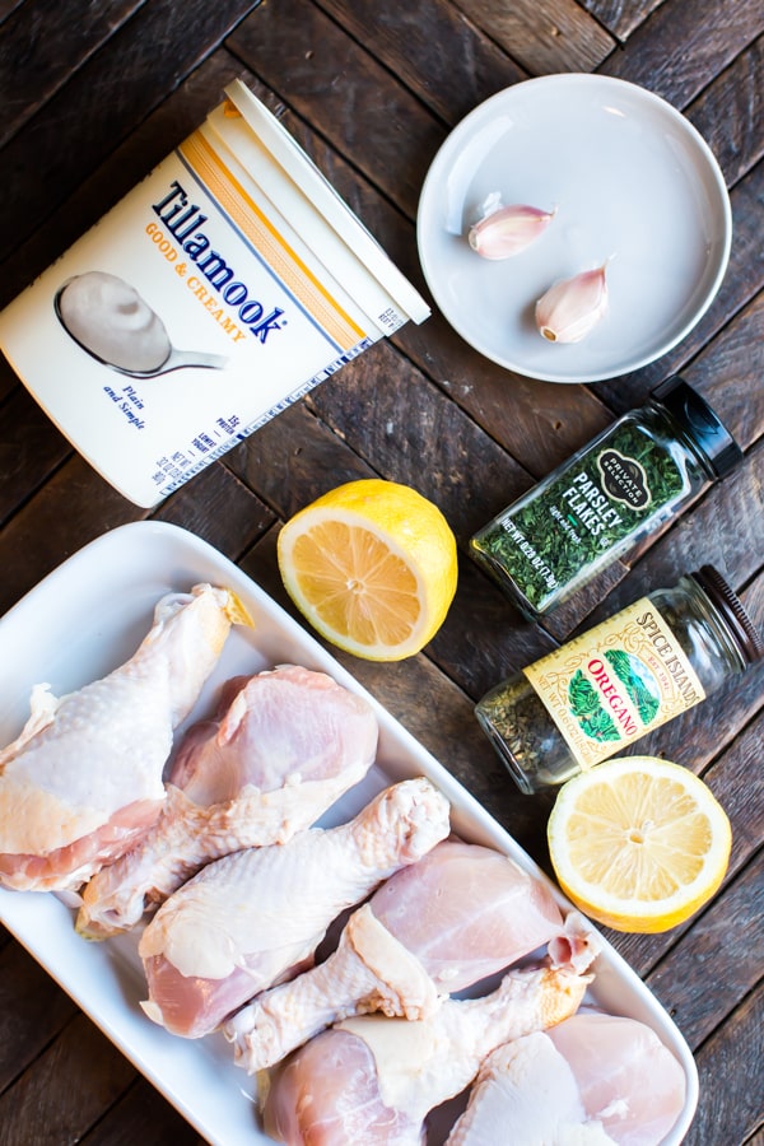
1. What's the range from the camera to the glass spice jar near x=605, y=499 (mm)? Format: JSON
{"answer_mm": 554}
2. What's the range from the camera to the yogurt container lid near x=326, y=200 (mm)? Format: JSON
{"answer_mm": 467}
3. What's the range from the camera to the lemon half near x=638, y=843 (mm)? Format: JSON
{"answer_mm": 549}
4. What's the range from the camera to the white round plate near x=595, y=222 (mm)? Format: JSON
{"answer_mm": 572}
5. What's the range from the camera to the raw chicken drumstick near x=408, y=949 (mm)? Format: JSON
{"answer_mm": 541}
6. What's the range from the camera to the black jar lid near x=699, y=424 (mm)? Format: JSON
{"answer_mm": 539}
